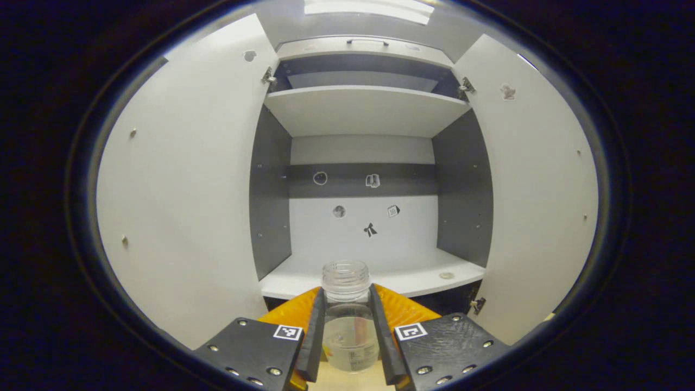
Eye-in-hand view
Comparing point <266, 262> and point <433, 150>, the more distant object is point <433, 150>.
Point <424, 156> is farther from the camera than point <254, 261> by 28 cm.
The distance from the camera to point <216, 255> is 17 cm.
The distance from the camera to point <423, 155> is 57 cm.
